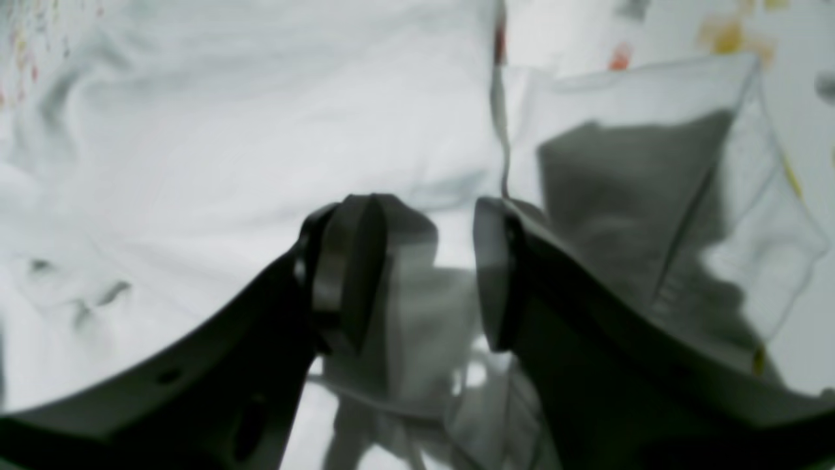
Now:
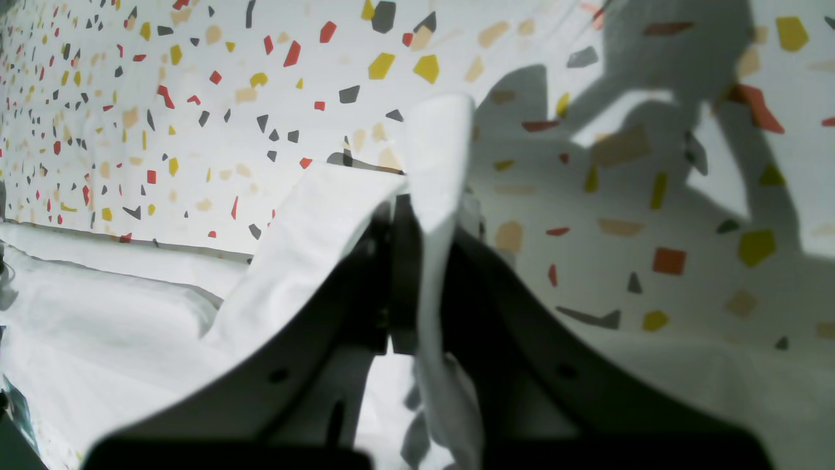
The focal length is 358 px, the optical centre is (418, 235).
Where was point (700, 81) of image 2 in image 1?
out of view
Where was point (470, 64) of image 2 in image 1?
out of view
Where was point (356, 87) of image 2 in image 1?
out of view
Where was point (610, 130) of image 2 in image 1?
out of view
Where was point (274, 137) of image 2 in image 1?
out of view
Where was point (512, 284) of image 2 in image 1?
on the gripper
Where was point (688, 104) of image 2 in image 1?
out of view
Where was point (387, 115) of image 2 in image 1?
out of view
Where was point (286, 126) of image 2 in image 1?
out of view
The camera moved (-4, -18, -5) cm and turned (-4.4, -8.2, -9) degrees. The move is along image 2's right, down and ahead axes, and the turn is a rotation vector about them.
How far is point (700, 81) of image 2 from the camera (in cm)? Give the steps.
Match in image 1: out of view, so can't triangulate
Depth ≈ 10.9 cm
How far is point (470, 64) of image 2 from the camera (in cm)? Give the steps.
Match in image 1: out of view, so can't triangulate
Depth ≈ 14.0 cm
